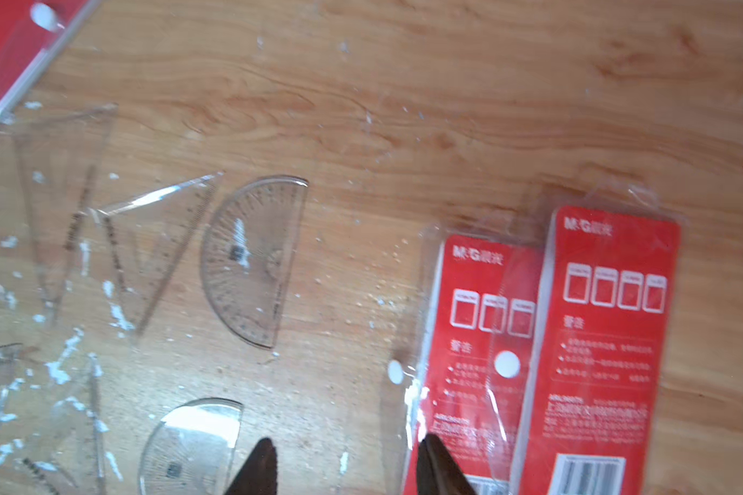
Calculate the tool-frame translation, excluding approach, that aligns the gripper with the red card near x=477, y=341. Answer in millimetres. right by 70, down by 45
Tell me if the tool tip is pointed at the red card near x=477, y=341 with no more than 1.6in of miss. no
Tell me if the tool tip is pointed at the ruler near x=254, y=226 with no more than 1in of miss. no
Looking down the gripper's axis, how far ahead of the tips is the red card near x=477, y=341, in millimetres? 97
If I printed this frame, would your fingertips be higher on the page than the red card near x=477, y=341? no
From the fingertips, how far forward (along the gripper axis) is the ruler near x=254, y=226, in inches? 5.6
